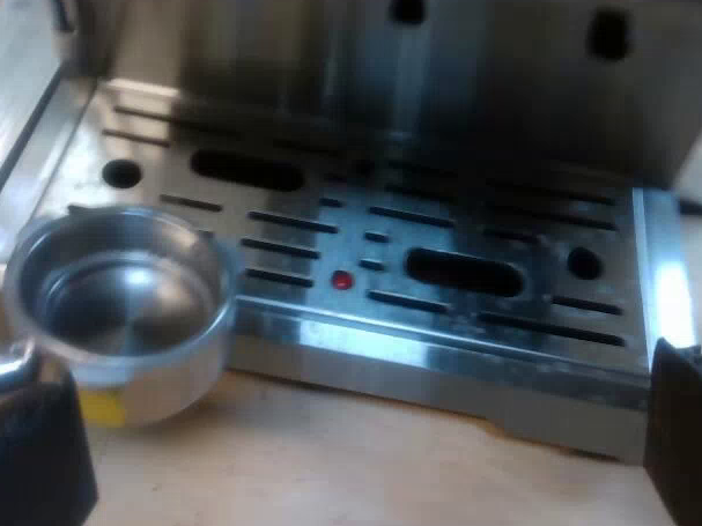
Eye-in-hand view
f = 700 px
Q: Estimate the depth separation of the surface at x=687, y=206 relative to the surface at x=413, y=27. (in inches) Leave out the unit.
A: 4.4
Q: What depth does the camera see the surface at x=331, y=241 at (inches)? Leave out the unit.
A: 13.0
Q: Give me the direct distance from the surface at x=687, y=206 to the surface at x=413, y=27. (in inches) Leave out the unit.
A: 8.6
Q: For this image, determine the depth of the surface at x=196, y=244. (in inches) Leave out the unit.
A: 11.7
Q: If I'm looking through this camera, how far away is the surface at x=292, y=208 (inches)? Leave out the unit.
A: 13.3
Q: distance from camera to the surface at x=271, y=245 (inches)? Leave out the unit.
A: 12.8
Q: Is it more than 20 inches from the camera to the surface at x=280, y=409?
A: No
